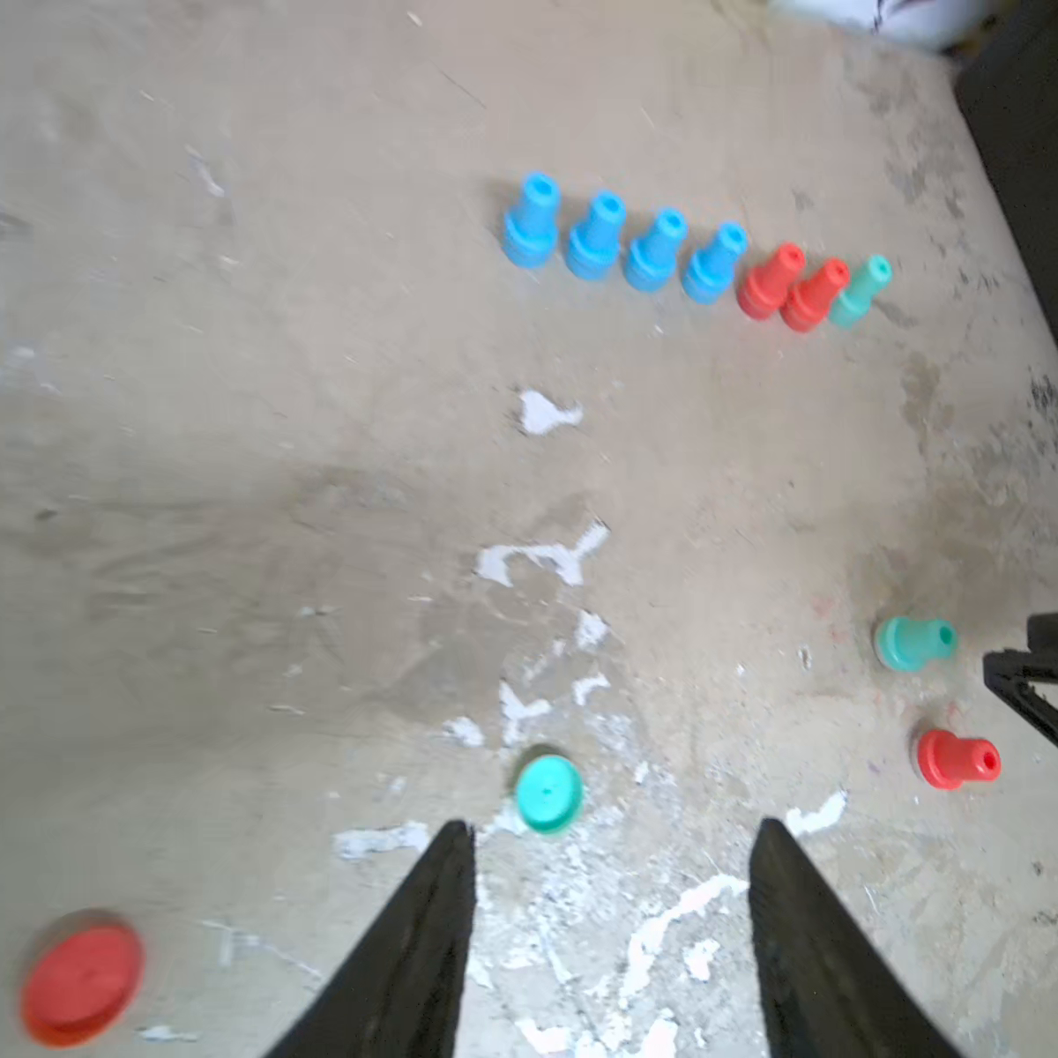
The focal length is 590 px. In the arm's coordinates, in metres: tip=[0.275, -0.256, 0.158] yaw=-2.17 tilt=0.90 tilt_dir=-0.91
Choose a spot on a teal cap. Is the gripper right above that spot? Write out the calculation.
Teal cap: at (552, 787)
Going straight down, the gripper lands at: (479, 807)
Offset right in the picture ≈ 0.028 m
Offset up in the picture ≈ 0.006 m
Picture right, in the arm's axes = (cos(yaw), sin(yaw)) = (cos(-2.17), sin(-2.17)) = (-0.564, -0.826)
Picture up, in the arm's axes = (-sin(yaw), cos(yaw)) = (0.826, -0.564)
Move = offset right · picture right + offset up · picture up = 0.028 · (-0.564, -0.826) + 0.006 · (0.826, -0.564) = (-0.011, -0.027) m
Goal = tip + move = (0.275, -0.256) + (-0.011, -0.027) = (0.264, -0.283) m
Distance to move = √((-0.011)² + (-0.027)²) = 0.029 m
Lined up (within 0.02 m)? 0.029 ≥ 0.02, so no
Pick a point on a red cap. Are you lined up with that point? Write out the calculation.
Red cap: at (811, 295)
Going straight down, the gripper lands at: (479, 807)
Offset right in the picture ≈ 0.162 m
Offset up in the picture ≈ 0.246 m
Picture right, in the arm's axes = (cos(yaw), sin(yaw)) = (cos(-2.17), sin(-2.17)) = (-0.564, -0.826)
Picture up, in the arm's axes = (-sin(yaw), cos(yaw)) = (0.826, -0.564)
Move = offset right · picture right + offset up · picture up = 0.162 · (-0.564, -0.826) + 0.246 · (0.826, -0.564) = (0.112, -0.273) m
Goal = tip + move = (0.275, -0.256) + (0.112, -0.273) = (0.387, -0.529) m
Distance to move = √(0.112² + (-0.273)²) = 0.295 m
Lined up (within 0.02 m)? 0.295 ≥ 0.02, so no
